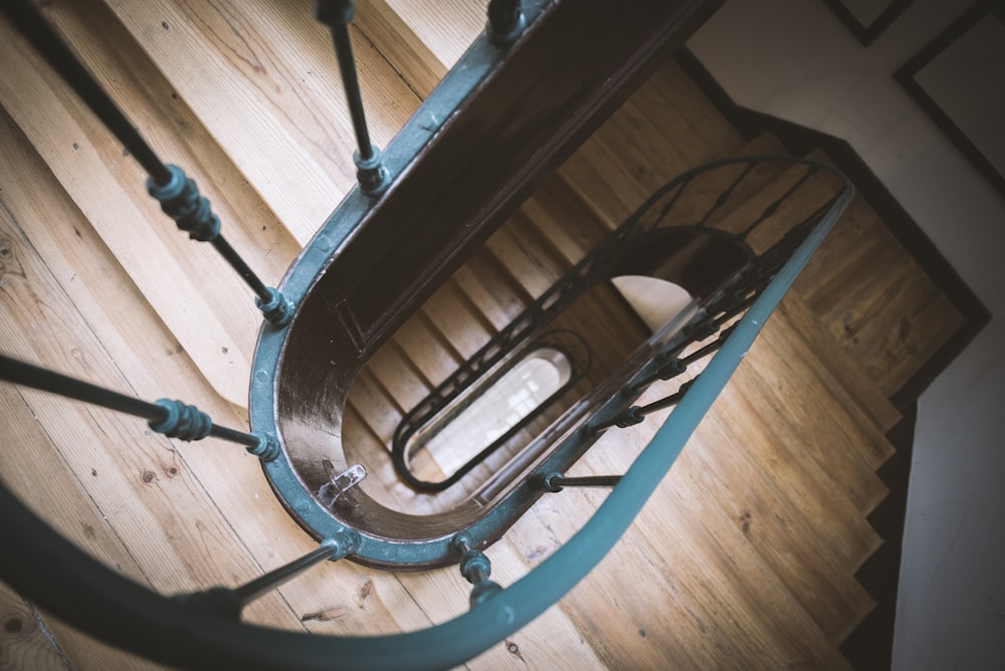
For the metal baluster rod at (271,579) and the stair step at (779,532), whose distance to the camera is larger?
The stair step
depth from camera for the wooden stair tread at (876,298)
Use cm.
293 centimetres
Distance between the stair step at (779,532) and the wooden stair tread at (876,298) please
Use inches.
56 inches
